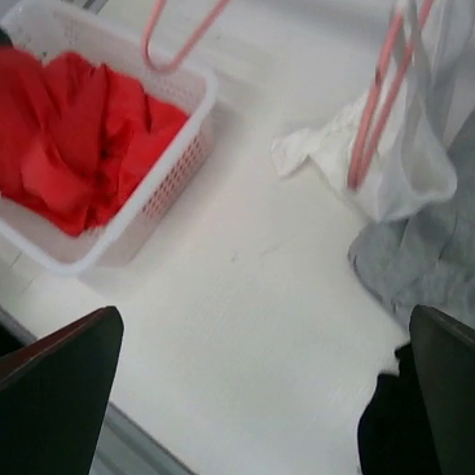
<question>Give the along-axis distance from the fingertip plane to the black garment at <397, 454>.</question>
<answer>6.7 centimeters more.</answer>
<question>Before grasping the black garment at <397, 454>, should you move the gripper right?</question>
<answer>Yes.</answer>
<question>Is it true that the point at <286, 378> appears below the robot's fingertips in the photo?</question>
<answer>Yes.</answer>
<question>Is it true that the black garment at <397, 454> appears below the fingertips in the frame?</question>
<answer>Yes.</answer>
